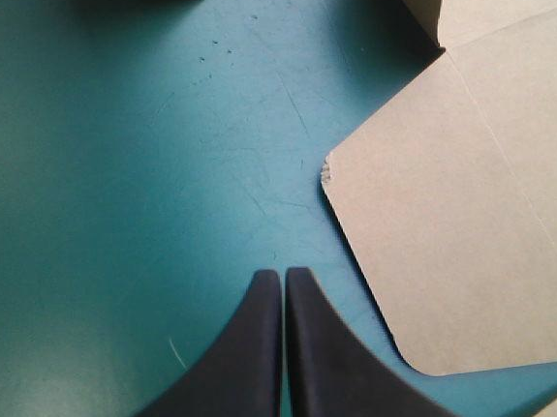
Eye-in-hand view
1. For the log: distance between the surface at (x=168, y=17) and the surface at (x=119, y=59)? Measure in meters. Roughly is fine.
0.04
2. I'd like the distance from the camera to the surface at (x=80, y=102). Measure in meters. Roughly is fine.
0.27
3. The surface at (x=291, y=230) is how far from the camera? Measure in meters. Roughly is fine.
0.26
